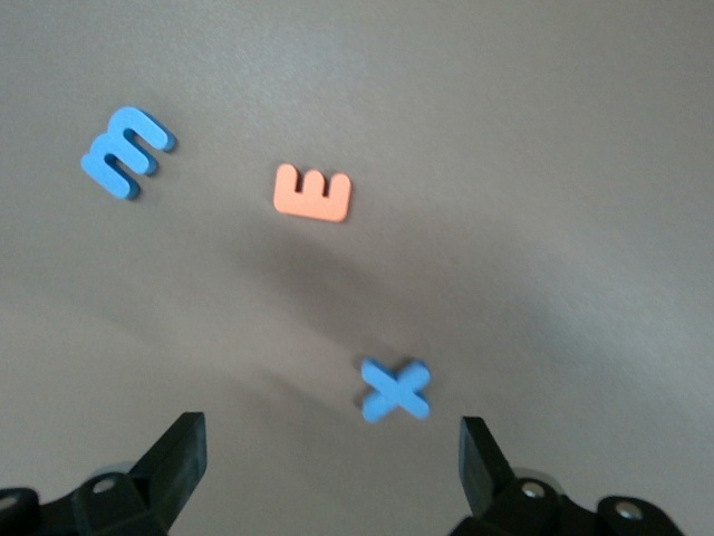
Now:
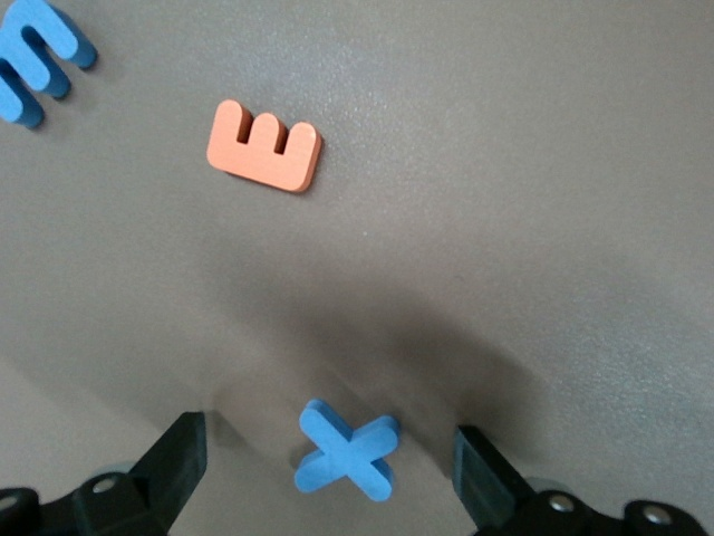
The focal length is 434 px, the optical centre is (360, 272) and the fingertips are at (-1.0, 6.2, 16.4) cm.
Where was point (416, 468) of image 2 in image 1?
[443, 392]
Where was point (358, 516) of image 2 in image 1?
[410, 432]
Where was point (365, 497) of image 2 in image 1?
[412, 417]
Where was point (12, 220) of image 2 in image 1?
[123, 268]
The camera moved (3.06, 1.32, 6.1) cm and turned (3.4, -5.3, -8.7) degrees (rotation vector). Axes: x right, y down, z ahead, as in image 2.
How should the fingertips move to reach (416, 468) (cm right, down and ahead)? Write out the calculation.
Match in image 1: (443, 392)
Lens distortion: small
With the camera's turn undone = (443, 392) rotated by (-3.4, 5.3, 8.7) degrees = (465, 438)
Disparity in x = 465 − 416 = 49 px
Pixels from centre = 465 − 360 = 105 px
Depth = (focal length × move right − pixels from centre × move ahead) ÷ disparity = (434 × 3.06 − 105 × 6.1) ÷ 49 = (1328.04 − 640.5) ÷ 49 = 687.54 ÷ 49 = 14.0 cm
Right of the camera = (x − centre x) × depth ÷ focal length = (416 − 360) × 14.0 ÷ 434 = 1.8 cm
Down from the camera = (y − centre y) × depth ÷ focal length = (468 − 272) × 14.0 ÷ 434 = 6.3 cm
Offset = (right, down, depth) − fingertips = (1.8, 6.3, 14.0) − (-1.0, 6.2, 16.4) = (2.8, 0.1, -2.4) cm
Between the fingers? maybe
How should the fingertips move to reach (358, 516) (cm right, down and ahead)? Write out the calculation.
Match in image 1: (410, 432)
Lens distortion: small
With the camera's turn undone = (410, 432) rotated by (-3.4, 5.3, 8.7) degrees = (425, 473)
Disparity in x = 425 − 358 = 67 px
Pixels from centre = 425 − 360 = 65 px
Depth = (focal length × move right − pixels from centre × move ahead) ÷ disparity = (434 × 3.06 − 65 × 6.1) ÷ 67 = (1328.04 − 396.5) ÷ 67 = 931.54 ÷ 67 = 13.9 cm
Right of the camera = (x − centre x) × depth ÷ focal length = (358 − 360) × 13.9 ÷ 434 = -0.1 cm
Down from the camera = (y − centre y) × depth ÷ focal length = (516 − 272) × 13.9 ÷ 434 = 7.8 cm
Offset = (right, down, depth) − fingertips = (-0.1, 7.8, 13.9) − (-1.0, 6.2, 16.4) = (0.9, 1.6, -2.5) cm
Between the fingers? maybe
